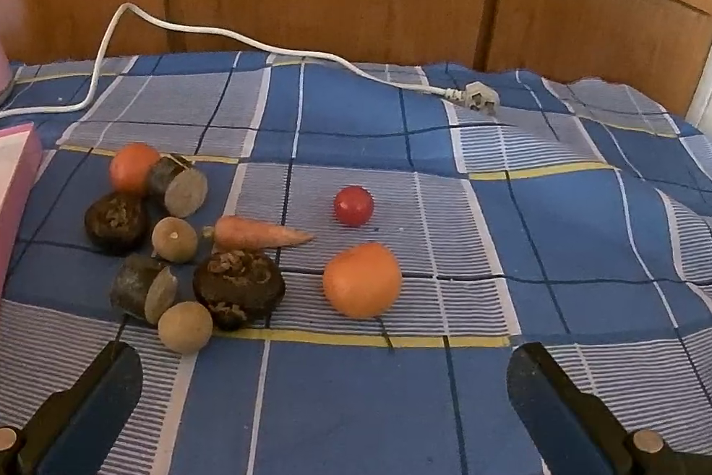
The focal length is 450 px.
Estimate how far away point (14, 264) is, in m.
0.236
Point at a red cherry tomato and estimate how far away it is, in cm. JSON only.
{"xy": [354, 206], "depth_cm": 27.7}
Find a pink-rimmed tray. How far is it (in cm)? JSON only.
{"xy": [0, 206], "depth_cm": 22.6}
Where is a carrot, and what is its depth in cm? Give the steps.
Pixel: (260, 233)
Edge pixels: (210, 231), (314, 237)
Apparent span = √((314 - 210)² + (237 - 231)²) = 104 px
Physical span ≈ 6.3 cm
Distance = focal length × physical span / apparent span = 450 × 6.3 / 104 = 27.3 cm
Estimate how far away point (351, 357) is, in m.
0.210
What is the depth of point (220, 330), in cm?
21.8
